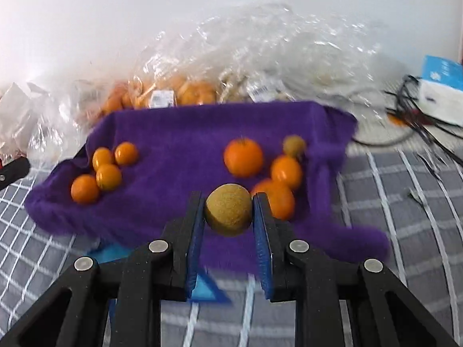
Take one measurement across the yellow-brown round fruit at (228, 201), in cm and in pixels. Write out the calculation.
True size ≈ 2.5 cm
Opposite edges: (228, 183), (228, 235)
Apparent size = 235 − 183 = 52 px
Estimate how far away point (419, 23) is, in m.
0.336
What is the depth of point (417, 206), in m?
0.181
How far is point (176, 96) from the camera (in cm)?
40.1
